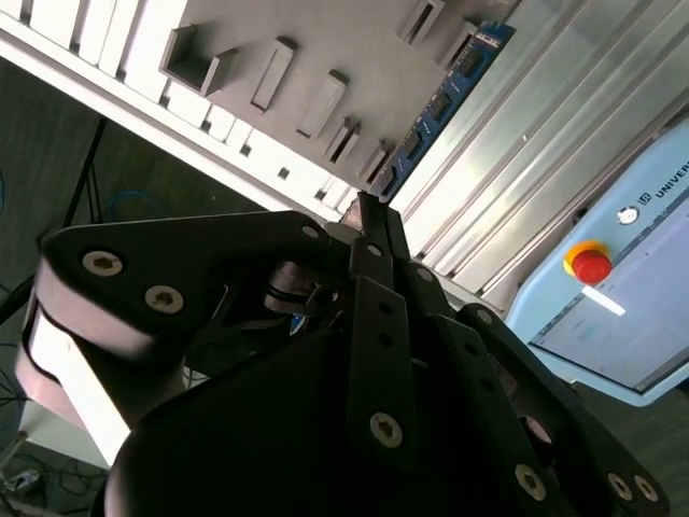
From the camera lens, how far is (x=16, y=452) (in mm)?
2121

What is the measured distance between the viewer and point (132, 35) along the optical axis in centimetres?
34.3

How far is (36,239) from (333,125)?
1523mm

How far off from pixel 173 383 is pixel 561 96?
372 millimetres

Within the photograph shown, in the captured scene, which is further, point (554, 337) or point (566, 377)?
point (566, 377)

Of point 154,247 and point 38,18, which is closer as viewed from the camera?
point 154,247

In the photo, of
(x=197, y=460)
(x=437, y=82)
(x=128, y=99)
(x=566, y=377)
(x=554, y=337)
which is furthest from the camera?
(x=566, y=377)

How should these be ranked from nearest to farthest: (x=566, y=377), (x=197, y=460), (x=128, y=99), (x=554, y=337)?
(x=197, y=460), (x=128, y=99), (x=554, y=337), (x=566, y=377)

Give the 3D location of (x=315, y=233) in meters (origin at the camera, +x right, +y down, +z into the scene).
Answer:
(-0.008, -0.006, 0.118)

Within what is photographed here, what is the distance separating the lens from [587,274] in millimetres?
363

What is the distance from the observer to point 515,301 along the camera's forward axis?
1.353 feet

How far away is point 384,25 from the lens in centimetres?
32.0

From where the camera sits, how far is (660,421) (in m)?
1.777

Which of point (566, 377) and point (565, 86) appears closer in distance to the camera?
point (565, 86)

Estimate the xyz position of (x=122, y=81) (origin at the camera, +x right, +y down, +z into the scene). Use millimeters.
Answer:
(-190, -149, 364)

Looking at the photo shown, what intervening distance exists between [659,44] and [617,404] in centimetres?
184.8

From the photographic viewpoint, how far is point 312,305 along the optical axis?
0.115 meters

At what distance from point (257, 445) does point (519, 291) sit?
0.391 m

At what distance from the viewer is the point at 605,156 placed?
1.202 feet

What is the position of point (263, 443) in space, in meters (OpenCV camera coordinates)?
(-0.012, 0.028, 0.063)

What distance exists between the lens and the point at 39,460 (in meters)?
2.142

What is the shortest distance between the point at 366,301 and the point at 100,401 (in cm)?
5.5

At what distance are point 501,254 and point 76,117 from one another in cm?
127.3
